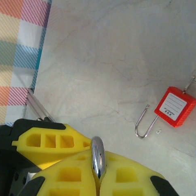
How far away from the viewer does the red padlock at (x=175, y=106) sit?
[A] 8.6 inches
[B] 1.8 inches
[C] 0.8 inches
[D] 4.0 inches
[A]
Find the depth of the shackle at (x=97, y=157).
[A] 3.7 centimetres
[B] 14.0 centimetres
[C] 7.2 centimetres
[C]
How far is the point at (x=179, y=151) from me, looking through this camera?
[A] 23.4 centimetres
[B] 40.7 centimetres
[A]
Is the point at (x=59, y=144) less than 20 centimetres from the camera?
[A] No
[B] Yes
[B]
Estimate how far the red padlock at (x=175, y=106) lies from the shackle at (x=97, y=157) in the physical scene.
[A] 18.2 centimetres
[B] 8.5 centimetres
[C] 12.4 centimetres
[A]
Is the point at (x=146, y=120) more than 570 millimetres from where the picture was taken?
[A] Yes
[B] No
[B]
